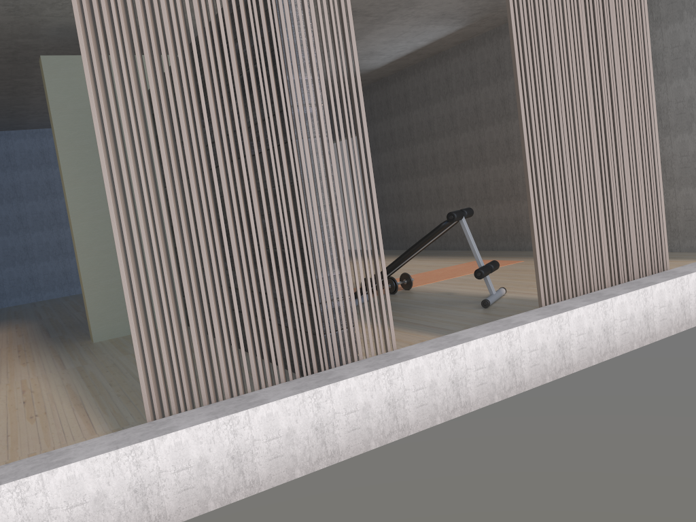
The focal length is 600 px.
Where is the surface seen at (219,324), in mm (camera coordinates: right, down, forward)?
(-497, 245, 2326)

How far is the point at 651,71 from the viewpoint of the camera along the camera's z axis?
356cm

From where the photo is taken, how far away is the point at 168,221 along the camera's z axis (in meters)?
2.21

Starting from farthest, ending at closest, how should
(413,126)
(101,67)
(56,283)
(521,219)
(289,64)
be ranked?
(56,283)
(413,126)
(521,219)
(289,64)
(101,67)

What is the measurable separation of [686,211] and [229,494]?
5261mm

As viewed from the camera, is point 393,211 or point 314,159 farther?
point 393,211

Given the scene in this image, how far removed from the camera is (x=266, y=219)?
239cm

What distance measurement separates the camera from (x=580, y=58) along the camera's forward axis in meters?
3.26

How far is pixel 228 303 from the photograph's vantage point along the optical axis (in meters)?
2.33

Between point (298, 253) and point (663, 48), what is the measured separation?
16.0ft

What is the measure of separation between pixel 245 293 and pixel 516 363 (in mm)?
1305

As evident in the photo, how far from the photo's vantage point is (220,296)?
7.55 feet

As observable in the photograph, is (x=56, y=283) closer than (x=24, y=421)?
No

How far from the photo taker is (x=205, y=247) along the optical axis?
228cm

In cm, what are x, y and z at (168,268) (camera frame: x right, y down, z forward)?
(-66, 3, 223)

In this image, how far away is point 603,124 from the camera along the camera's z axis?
339 centimetres

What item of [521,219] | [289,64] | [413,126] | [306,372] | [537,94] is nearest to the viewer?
[289,64]

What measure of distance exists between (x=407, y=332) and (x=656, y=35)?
12.9ft

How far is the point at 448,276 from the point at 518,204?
1817 millimetres

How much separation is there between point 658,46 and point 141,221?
5.41 m

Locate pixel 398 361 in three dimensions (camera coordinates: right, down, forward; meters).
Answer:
(0.21, 0.41, 2.49)

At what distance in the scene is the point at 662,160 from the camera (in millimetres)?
5831

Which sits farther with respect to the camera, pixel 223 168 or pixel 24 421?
pixel 24 421
